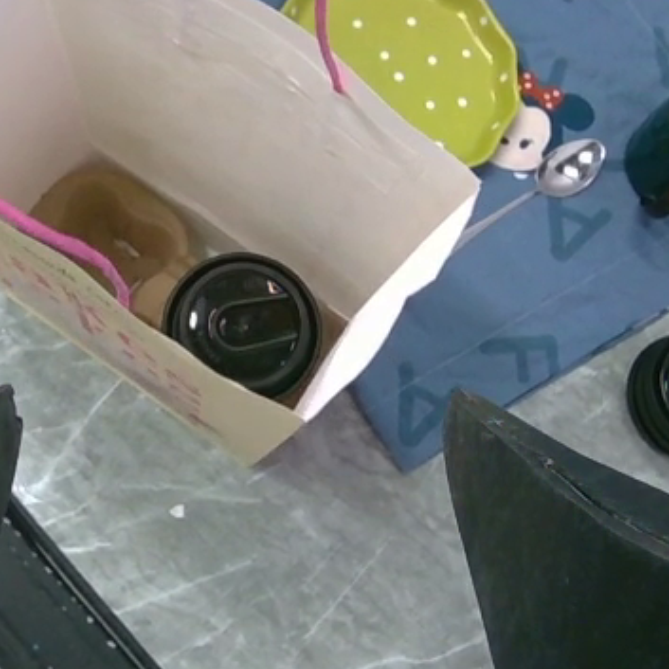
the paper bag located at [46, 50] distance from fingertips: 10.7 in
